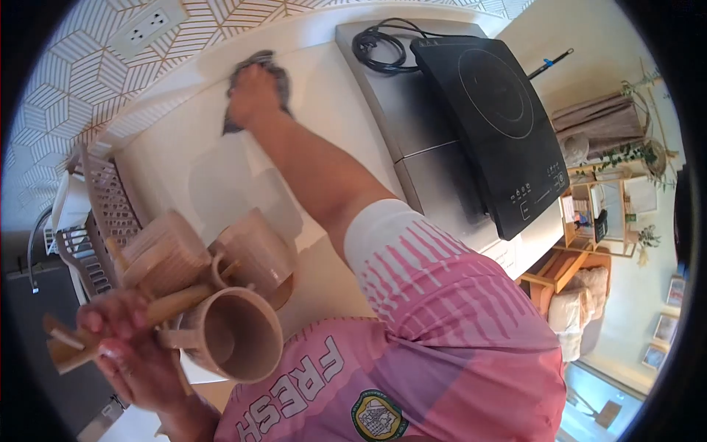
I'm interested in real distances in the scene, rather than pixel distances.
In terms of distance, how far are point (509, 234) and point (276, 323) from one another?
1.148 feet

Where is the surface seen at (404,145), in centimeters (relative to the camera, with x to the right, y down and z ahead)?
(9.2, -12.2, 34.1)

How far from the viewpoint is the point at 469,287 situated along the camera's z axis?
0.454 ft

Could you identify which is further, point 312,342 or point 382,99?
point 382,99

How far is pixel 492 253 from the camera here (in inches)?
14.13

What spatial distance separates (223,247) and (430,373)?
9.03 inches

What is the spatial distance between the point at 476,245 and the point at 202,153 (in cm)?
53.1

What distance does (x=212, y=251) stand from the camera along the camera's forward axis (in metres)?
0.225

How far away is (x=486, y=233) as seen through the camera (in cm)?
36.4

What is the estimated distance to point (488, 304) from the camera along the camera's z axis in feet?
0.405

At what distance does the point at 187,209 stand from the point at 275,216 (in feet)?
0.578

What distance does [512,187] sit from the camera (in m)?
0.289

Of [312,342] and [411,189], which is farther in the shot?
[411,189]

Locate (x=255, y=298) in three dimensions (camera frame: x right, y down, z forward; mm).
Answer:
(-89, 75, 198)

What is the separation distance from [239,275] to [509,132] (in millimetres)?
447

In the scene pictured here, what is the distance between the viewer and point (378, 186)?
0.857 feet

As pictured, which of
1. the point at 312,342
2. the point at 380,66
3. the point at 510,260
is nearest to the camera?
the point at 312,342

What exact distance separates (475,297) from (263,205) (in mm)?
327

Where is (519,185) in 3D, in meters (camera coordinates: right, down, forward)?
(0.284, -0.059, 0.289)

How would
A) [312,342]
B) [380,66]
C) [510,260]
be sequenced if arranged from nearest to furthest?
[312,342] → [380,66] → [510,260]

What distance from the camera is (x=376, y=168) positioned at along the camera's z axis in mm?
383

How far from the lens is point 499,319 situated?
11.3 centimetres
